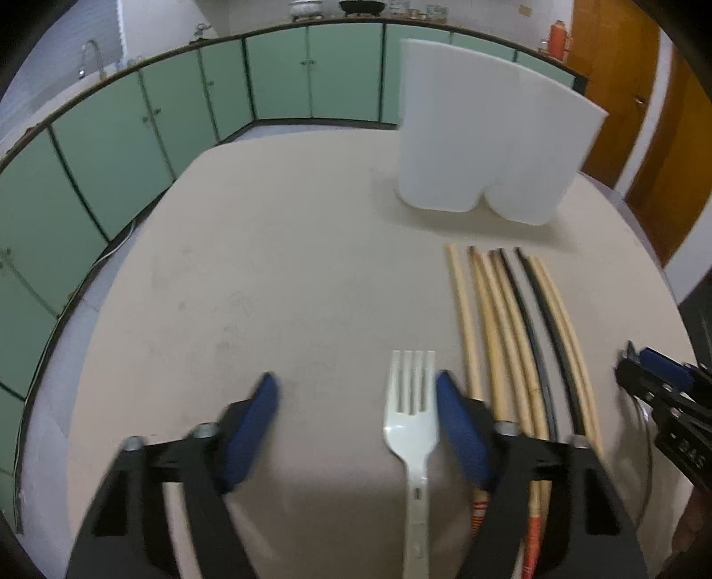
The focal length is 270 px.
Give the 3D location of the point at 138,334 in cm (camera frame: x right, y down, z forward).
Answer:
(-13.4, 1.9, 12.7)

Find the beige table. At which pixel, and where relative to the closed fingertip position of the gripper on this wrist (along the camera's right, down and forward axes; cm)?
(267,276), offset (-5.0, -5.0, 2.0)

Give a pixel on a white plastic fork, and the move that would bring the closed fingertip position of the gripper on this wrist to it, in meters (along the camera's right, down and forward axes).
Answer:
(412, 428), offset (0.024, 0.018, -0.025)

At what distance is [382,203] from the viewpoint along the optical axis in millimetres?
190

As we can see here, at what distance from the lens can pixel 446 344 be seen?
12.9 cm

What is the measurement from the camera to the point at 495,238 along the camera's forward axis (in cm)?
17.3

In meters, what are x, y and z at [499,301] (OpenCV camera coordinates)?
(0.081, -0.001, 0.141)

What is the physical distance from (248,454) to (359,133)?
314 millimetres

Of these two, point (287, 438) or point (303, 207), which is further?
point (303, 207)

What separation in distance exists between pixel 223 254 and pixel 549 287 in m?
0.218

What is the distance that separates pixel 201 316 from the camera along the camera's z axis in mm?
136

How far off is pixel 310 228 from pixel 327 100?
5.694 ft

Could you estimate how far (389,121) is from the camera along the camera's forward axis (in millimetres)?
1419

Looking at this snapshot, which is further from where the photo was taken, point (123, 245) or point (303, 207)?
point (123, 245)

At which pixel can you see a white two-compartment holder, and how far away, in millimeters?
(490, 129), 126 millimeters

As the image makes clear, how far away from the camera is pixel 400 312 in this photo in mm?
139

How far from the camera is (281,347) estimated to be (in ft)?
0.417

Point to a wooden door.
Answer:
[623,89]

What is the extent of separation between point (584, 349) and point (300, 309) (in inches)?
6.87

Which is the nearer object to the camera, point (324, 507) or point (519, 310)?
point (324, 507)

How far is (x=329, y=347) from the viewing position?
5.01 inches
